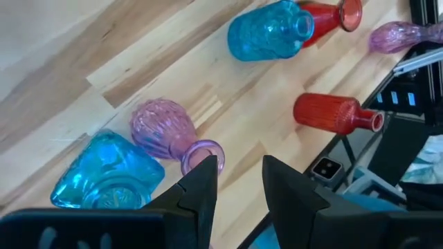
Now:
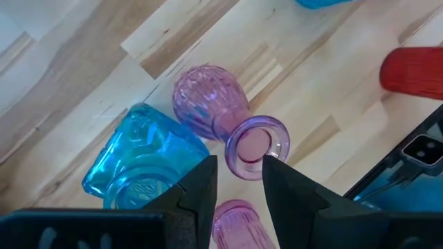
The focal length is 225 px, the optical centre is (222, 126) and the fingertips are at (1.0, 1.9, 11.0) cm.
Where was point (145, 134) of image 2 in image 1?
[113, 154]
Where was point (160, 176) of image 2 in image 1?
[129, 185]
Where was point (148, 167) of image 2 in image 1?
[118, 178]
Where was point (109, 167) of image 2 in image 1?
[79, 183]
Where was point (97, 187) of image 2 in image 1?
[66, 200]
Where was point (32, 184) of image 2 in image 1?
out of view
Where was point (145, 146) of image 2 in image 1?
[111, 163]
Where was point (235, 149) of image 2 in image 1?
[188, 165]
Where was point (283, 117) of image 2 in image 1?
[222, 142]
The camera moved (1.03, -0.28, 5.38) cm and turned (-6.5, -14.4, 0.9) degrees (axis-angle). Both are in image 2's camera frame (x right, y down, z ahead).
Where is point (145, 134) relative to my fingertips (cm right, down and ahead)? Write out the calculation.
Same point in image 1: (113, 154)
Lens distortion: small
Corrected for the turn = (113, 154) rotated by (6.5, 14.4, -0.9) degrees = (177, 128)
Disparity in x = 177 - 145 = 32 px
Pixels from centre = 177 - 222 = -45 px
Depth = (focal length · move right - pixels from centre · move ahead) / disparity = (225 · 1.03 - (-45) · 5.38) / 32 = (231.75 - (-242.1)) / 32 = 473.85 / 32 = 14.8 cm
Right of the camera = (x - centre x) · depth / focal length = (145 - 222) · 14.8 / 225 = -5.1 cm
Down from the camera = (y - centre y) · depth / focal length = (134 - 126) · 14.8 / 225 = 0.5 cm
From the fingertips = (right, down, depth) - fingertips = (-5.1, 0.5, 14.8) - (1.0, 1.9, 11.0) = (-6.1, -1.4, 3.8) cm
If I closed now, would that point be between the fingertips? no
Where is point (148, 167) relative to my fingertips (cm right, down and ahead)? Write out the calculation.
Same point in image 1: (118, 178)
Lens distortion: small
Corrected for the turn = (118, 178) rotated by (6.5, 14.4, -0.9) degrees = (183, 150)
Disparity in x = 183 - 148 = 35 px
Pixels from centre = 183 - 222 = -39 px
Depth = (focal length · move right - pixels from centre · move ahead) / disparity = (225 · 1.03 - (-39) · 5.38) / 35 = (231.75 - (-209.82)) / 35 = 441.57 / 35 = 12.6 cm
Right of the camera = (x - centre x) · depth / focal length = (148 - 222) · 12.6 / 225 = -4.1 cm
Down from the camera = (y - centre y) · depth / focal length = (167 - 126) · 12.6 / 225 = 2.3 cm
From the fingertips = (right, down, depth) - fingertips = (-4.1, 2.3, 12.6) - (1.0, 1.9, 11.0) = (-5.1, 0.4, 1.6) cm
If I closed now, would that point be between the fingertips? no
